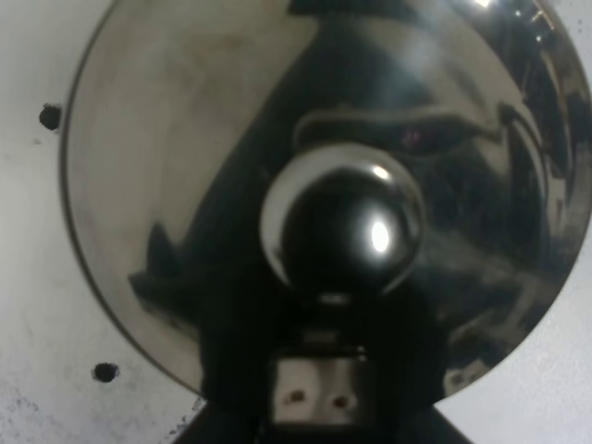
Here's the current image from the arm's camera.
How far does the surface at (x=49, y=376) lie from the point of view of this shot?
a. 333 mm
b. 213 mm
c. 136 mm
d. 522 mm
b
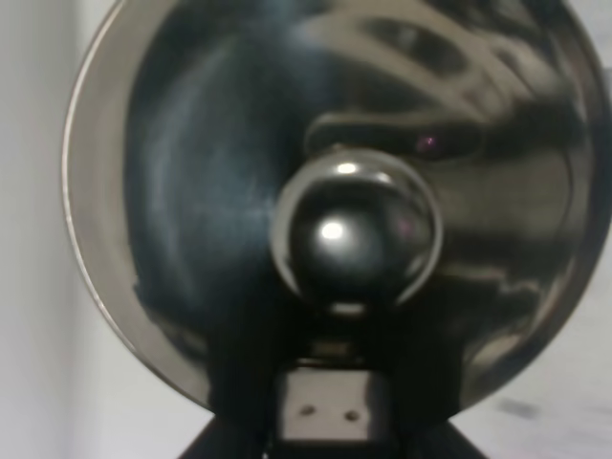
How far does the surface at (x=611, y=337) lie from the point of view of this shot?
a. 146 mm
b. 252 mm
b
